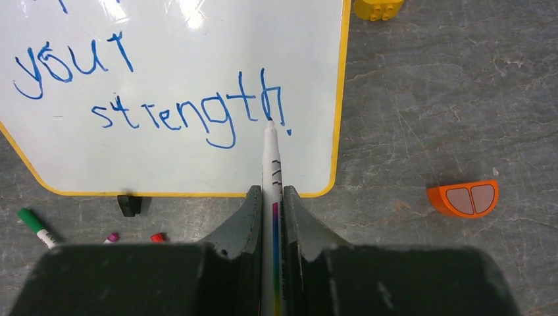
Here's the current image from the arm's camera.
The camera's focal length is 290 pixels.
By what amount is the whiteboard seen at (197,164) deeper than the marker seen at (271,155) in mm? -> 154
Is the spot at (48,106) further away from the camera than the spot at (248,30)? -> Yep
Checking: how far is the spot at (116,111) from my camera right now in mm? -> 273
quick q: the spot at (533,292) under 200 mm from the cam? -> Nope
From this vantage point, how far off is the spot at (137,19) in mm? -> 220
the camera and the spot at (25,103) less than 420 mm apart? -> Yep
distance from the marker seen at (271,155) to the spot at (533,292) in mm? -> 366
